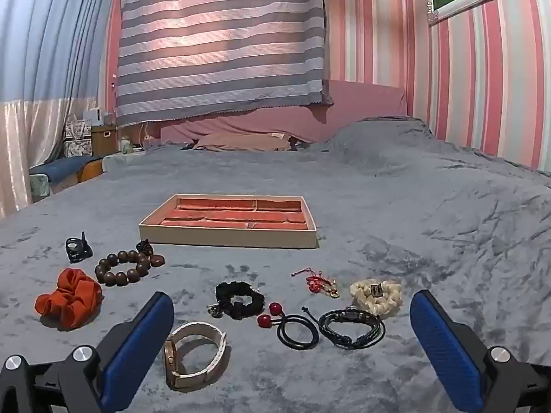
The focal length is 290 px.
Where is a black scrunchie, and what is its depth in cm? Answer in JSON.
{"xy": [225, 291], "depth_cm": 35.9}
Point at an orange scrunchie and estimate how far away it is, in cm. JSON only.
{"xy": [78, 294], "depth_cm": 27.4}
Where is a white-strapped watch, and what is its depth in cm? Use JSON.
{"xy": [174, 380], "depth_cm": 21.0}
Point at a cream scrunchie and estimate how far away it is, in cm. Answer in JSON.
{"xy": [391, 300], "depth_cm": 33.2}
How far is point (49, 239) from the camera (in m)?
0.467
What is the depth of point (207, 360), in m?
0.255
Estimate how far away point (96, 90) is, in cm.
210.2
